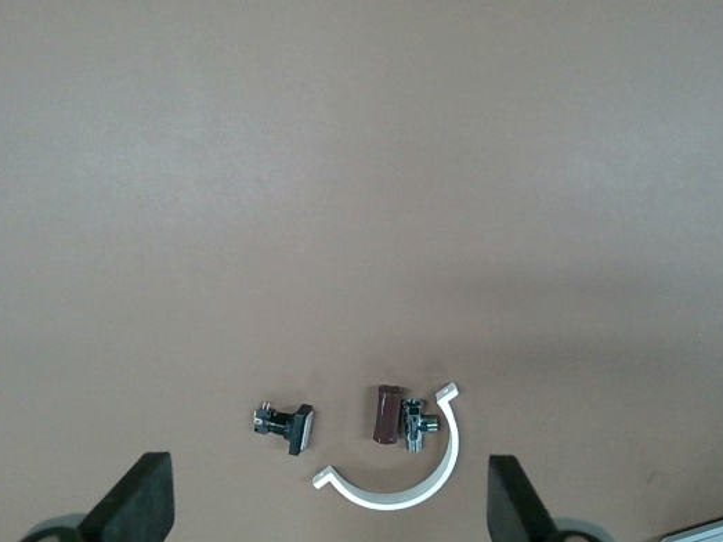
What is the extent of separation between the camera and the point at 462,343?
0.613 m

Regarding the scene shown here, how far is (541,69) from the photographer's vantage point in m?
0.582

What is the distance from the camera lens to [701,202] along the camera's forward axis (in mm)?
599

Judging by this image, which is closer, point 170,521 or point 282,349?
point 170,521

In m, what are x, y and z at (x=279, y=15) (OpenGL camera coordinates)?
(-0.087, 0.271, -0.573)

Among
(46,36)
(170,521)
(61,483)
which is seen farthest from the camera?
(61,483)

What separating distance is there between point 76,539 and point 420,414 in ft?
1.744

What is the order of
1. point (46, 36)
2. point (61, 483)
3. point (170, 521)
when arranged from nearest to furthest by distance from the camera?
point (170, 521) → point (46, 36) → point (61, 483)

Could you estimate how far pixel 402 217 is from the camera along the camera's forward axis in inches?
23.52

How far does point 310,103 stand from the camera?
583 mm

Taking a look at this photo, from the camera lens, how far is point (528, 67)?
58.2 centimetres

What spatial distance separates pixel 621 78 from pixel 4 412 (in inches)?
31.26

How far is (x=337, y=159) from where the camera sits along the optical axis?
0.590 meters

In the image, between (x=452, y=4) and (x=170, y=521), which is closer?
(x=170, y=521)

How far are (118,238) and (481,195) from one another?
0.407 meters

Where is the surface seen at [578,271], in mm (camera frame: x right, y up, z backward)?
(246, -1, -606)

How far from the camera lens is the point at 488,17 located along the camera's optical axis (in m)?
0.576

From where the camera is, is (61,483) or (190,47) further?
(61,483)

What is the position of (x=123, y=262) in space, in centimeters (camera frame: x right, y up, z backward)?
(-26.6, 1.0, -59.9)

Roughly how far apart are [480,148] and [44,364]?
1.807 ft

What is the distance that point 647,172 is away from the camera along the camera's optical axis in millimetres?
595

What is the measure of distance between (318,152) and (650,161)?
0.369 metres

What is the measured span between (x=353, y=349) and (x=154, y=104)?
34.6 centimetres
